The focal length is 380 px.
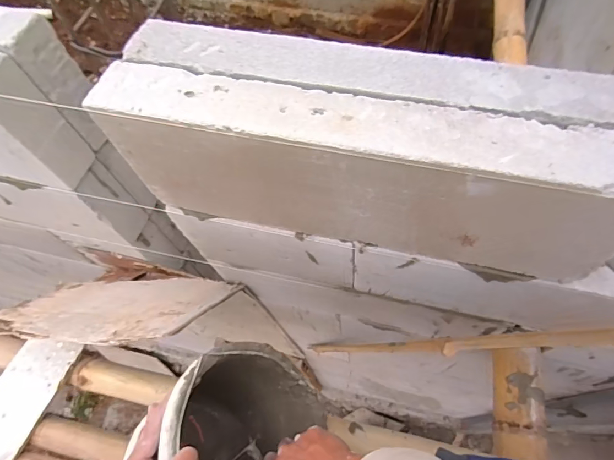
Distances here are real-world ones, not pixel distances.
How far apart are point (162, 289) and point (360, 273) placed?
17.19 inches

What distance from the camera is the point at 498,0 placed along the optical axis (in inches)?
48.23

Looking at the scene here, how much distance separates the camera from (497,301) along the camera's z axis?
1.914 feet

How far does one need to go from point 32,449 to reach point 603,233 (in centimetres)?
93.9

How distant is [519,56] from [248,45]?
1.018 metres

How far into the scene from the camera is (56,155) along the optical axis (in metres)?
0.597

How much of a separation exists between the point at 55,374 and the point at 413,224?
0.751 meters

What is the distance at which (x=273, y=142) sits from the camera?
38.9cm

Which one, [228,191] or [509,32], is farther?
[509,32]

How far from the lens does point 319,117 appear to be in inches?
15.20

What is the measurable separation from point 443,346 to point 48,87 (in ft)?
2.452

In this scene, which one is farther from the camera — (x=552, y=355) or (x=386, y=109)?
(x=552, y=355)

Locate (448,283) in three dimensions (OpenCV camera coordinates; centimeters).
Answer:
(22.6, 8.6, 58.7)

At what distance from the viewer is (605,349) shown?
2.056 feet

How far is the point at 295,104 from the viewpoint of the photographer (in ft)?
1.304

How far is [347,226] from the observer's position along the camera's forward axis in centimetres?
50.7

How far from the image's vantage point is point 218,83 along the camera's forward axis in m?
0.424

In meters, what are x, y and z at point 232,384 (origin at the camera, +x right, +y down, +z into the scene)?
(-0.125, 0.265, 0.667)

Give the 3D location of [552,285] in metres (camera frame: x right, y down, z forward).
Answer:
(0.330, 0.074, 0.482)

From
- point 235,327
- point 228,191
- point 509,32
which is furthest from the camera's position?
point 235,327

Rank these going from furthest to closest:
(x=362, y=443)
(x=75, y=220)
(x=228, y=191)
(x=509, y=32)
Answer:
(x=509, y=32)
(x=75, y=220)
(x=362, y=443)
(x=228, y=191)

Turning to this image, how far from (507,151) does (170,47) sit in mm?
389

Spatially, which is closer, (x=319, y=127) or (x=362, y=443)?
(x=319, y=127)
